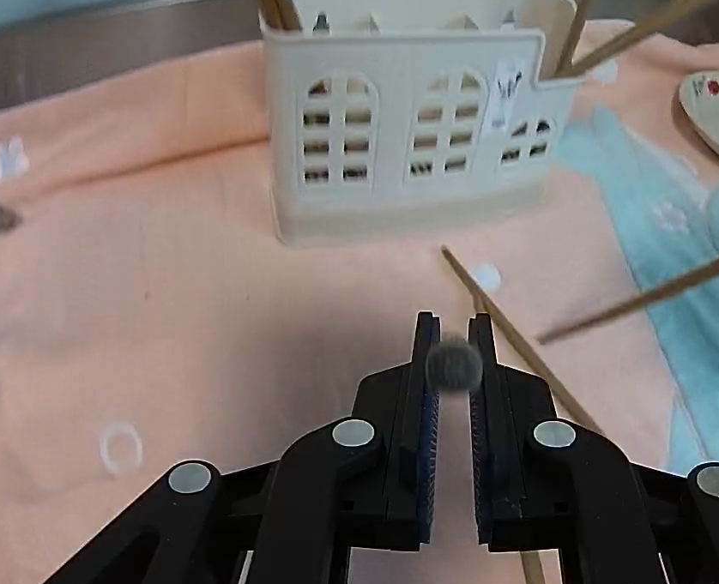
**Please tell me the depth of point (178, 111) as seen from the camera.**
35.4 centimetres

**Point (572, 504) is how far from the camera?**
6.8 centimetres

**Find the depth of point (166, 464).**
24.3 centimetres

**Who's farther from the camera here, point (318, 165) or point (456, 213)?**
Point (456, 213)

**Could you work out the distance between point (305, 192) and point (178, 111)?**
13.2 centimetres

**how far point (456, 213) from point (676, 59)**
35.0 centimetres

